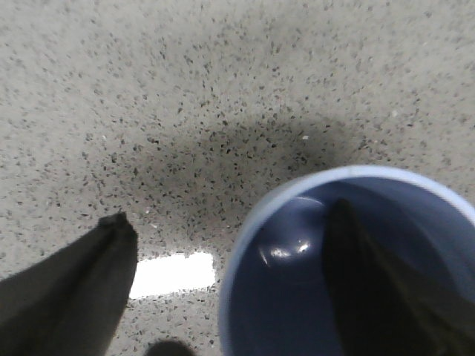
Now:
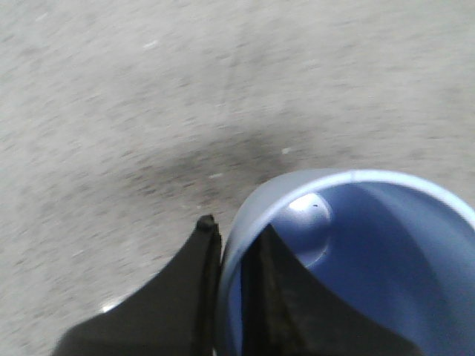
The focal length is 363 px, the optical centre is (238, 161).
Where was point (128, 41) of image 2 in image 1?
out of view
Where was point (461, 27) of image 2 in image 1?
out of view
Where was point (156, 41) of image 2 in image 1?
out of view
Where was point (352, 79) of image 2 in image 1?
out of view
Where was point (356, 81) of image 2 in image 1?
out of view
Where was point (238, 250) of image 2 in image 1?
moved
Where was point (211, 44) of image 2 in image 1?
out of view
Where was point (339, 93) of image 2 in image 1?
out of view
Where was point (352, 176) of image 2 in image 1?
moved
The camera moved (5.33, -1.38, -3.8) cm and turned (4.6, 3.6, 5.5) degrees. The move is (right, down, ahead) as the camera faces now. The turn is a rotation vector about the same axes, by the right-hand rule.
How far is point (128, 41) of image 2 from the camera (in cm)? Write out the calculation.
Match in image 1: out of view, so can't triangulate
Estimated depth ≈ 25.4 cm
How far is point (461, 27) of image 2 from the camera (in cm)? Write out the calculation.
Match in image 1: out of view, so can't triangulate
Estimated depth ≈ 26.5 cm
